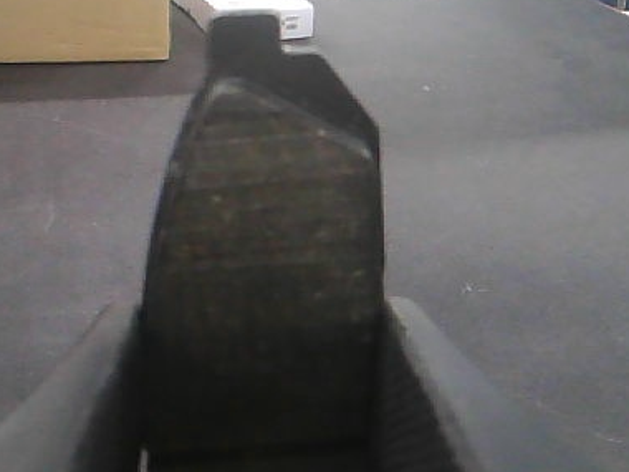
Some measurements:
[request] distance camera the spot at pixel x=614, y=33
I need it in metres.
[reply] 1.234
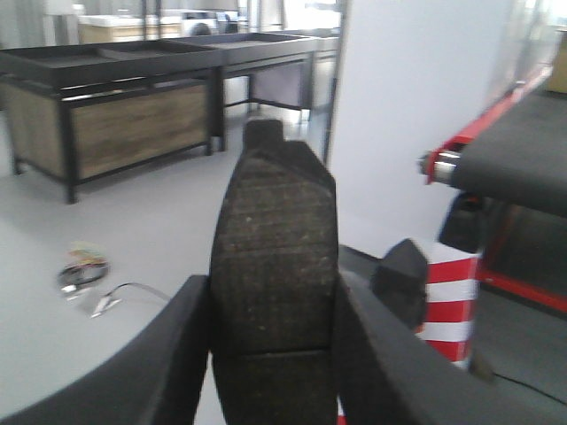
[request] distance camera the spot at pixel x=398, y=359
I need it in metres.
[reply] 0.074
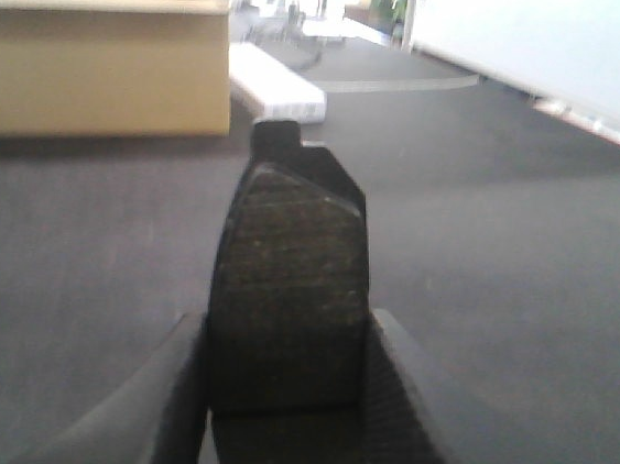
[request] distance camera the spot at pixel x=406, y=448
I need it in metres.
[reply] 0.083
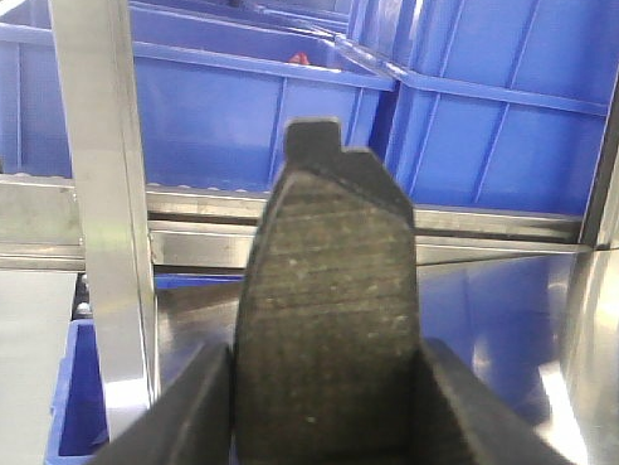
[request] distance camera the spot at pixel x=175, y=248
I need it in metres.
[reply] 0.669
